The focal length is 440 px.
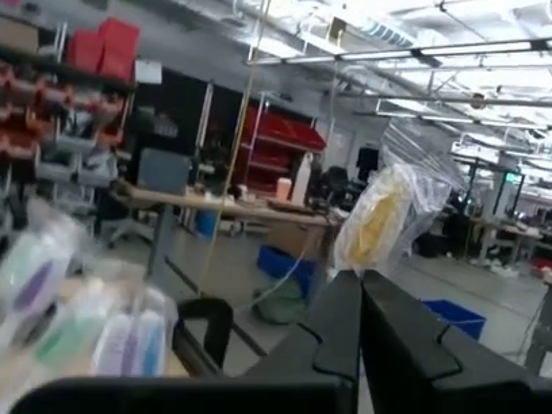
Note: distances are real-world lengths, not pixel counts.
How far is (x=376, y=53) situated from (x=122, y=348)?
511.2cm

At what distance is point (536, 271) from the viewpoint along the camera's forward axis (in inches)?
222.18

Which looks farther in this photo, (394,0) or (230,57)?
(230,57)

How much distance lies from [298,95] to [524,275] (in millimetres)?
3850

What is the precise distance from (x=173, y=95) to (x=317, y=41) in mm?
1684

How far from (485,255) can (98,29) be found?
541.7 cm

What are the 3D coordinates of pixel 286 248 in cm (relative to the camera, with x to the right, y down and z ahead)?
(9.1, 33.9, 360.4)

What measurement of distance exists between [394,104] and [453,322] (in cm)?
338.8

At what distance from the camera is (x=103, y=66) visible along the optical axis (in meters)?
1.924

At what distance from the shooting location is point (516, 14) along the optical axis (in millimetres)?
3824

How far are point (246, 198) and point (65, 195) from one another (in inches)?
38.34

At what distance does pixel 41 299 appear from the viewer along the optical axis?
18.4 cm

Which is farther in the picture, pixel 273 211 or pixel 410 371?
pixel 273 211

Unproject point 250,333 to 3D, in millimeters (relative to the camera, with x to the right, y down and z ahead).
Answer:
(-147, 770, 2676)

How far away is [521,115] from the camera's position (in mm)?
4936

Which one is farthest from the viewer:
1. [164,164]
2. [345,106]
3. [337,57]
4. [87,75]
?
[345,106]

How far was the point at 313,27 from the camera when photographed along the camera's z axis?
15.588 feet

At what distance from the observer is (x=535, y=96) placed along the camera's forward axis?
4.685m

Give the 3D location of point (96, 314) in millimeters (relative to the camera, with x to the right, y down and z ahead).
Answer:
(-72, 44, 182)

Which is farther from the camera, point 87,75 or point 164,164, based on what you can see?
point 164,164

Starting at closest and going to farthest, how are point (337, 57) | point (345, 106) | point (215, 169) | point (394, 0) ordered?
1. point (215, 169)
2. point (394, 0)
3. point (337, 57)
4. point (345, 106)

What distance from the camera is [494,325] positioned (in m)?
3.753

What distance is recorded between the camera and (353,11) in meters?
4.350
